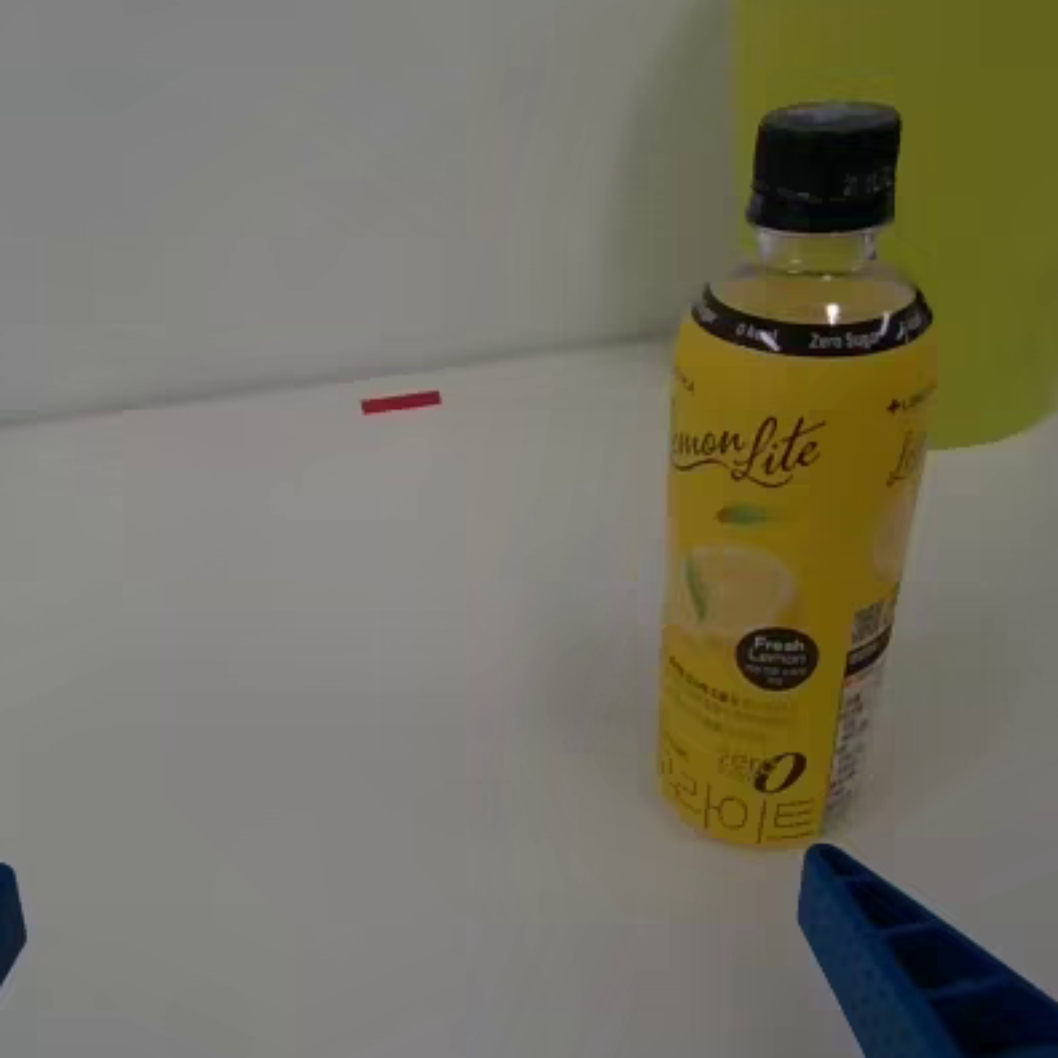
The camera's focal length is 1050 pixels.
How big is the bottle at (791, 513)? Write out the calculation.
Real span ≈ 20.5 cm
Endpoints: (762, 844), (829, 105)
Span in the image = √((829 - 762)² + (844 - 105)²) = 742 px
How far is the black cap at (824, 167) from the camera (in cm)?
21.8
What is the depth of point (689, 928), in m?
0.302
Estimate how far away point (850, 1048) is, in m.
0.265
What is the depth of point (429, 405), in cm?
61.5
